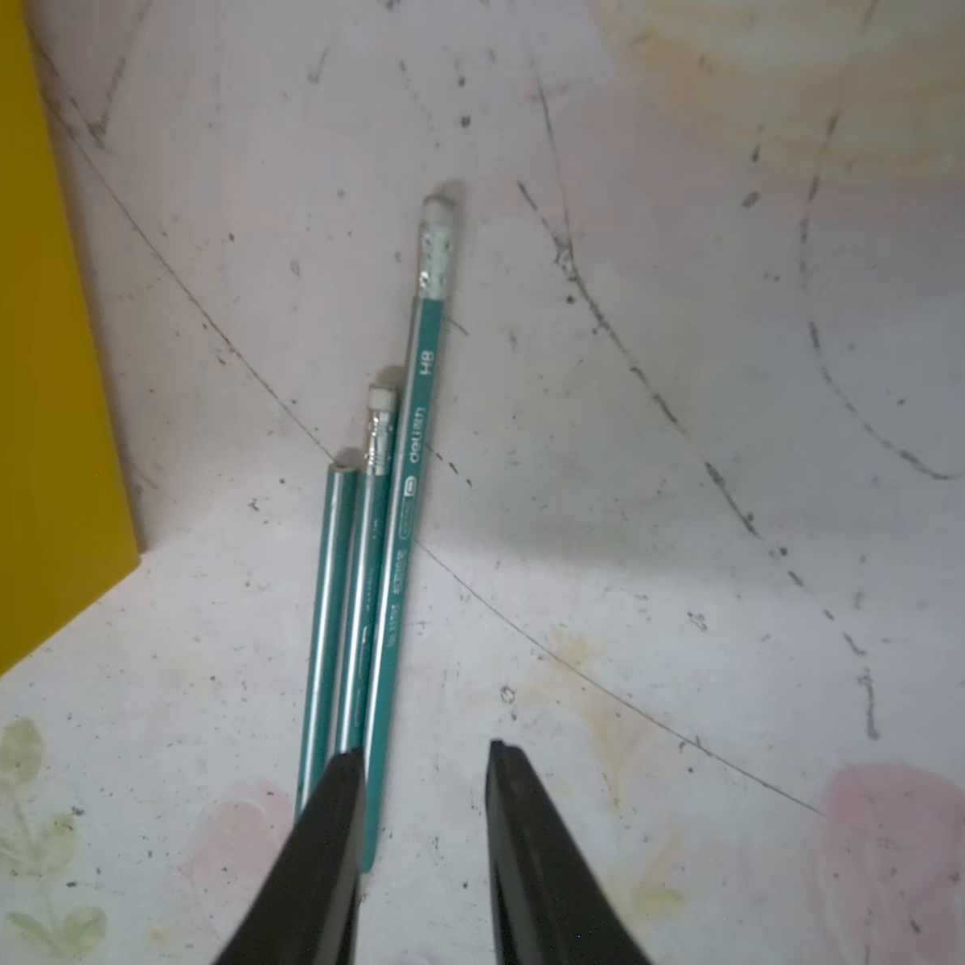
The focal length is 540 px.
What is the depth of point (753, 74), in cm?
10.8
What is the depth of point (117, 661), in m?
0.158
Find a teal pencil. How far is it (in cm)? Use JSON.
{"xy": [435, 256], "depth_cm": 11.6}
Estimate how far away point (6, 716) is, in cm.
16.8
